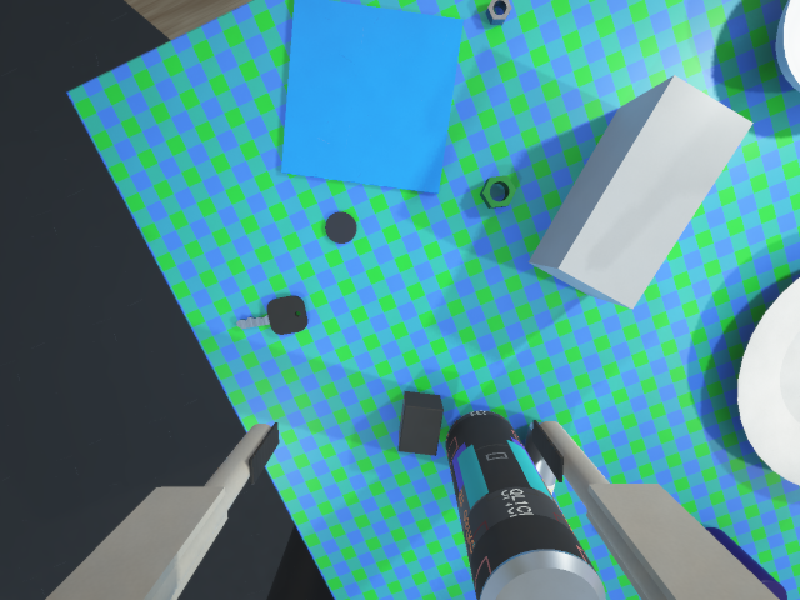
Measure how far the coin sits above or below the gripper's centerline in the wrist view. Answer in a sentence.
Looking through the wrist camera, the vertical separation between the gripper's forward line and the coin is 8.5 cm up.
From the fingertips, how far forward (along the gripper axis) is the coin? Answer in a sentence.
The forward distance from the fingertips along the gripper's axis to the coin is 12.0 cm.
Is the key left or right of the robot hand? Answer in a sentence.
Aligning the TCP with the key requires a shift to the left.
